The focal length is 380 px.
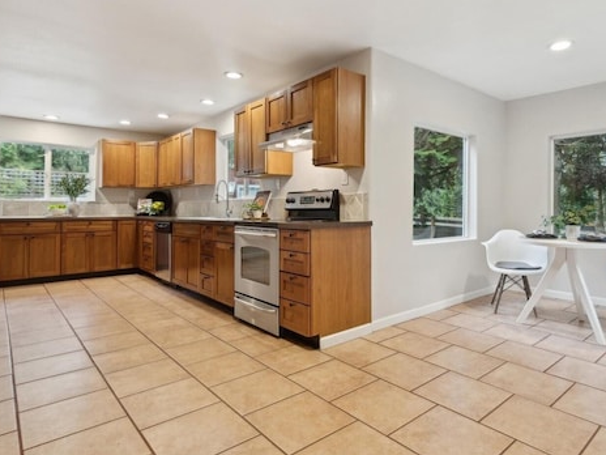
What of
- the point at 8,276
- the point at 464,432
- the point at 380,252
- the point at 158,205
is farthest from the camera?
the point at 158,205

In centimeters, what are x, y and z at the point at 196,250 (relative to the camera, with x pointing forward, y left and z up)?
(446, 116, -25)

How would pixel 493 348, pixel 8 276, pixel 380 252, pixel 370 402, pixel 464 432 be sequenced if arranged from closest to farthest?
pixel 464 432, pixel 370 402, pixel 493 348, pixel 380 252, pixel 8 276

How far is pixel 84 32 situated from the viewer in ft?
10.1

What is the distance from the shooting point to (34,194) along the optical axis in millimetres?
6267

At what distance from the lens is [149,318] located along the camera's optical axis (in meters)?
3.84

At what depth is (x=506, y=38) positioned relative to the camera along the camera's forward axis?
112 inches

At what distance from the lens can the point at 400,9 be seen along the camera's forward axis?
8.23 feet

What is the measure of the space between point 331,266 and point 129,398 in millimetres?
1492

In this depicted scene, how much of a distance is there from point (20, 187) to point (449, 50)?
20.6 ft

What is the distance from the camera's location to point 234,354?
9.34ft

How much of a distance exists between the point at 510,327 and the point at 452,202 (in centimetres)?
154

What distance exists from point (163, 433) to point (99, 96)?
13.8 feet

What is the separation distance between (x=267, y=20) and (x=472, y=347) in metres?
2.86

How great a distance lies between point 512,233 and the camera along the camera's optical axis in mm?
3979

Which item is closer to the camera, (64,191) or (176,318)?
(176,318)

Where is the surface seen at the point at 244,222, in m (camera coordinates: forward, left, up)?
(3.52, 0.50, 0.05)

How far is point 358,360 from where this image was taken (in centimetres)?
266

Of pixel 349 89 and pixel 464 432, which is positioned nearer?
pixel 464 432

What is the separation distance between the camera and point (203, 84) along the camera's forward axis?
14.0ft

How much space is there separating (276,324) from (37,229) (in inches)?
165

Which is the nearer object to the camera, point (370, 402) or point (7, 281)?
point (370, 402)

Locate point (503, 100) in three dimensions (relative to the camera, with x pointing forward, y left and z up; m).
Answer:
(4.45, -2.51, 1.59)
